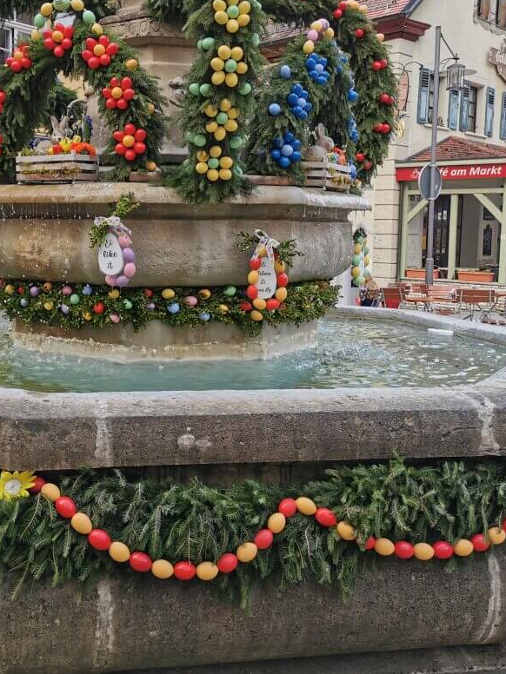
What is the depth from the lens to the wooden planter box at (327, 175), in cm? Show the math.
Edge pixels: (303, 173), (352, 177)
True span parallel to the image plane ~ 26.4 cm
Span in the image = sqrt((352 - 303)**2 + (177 - 173)**2) = 49 px
Focal length ~ 840 px
Distance = focal length * true span / span in the image = 840 * 26.4 / 49 = 452.6 cm
